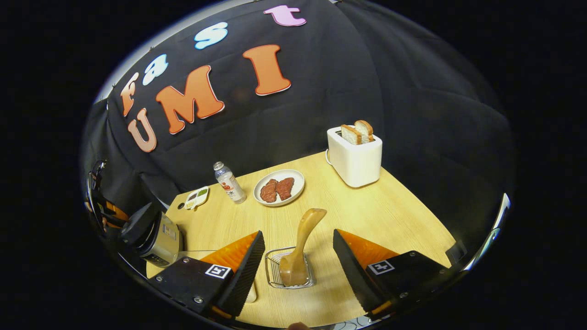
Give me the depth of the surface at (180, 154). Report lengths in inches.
Roughly 26.5 inches
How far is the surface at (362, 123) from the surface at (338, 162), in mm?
Roughly 176 millimeters
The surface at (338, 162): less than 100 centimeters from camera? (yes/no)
Yes
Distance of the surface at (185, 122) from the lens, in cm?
Roughly 57.8 centimeters
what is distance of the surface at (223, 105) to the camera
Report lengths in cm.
Roughly 58.2 centimeters
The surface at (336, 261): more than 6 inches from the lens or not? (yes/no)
Yes
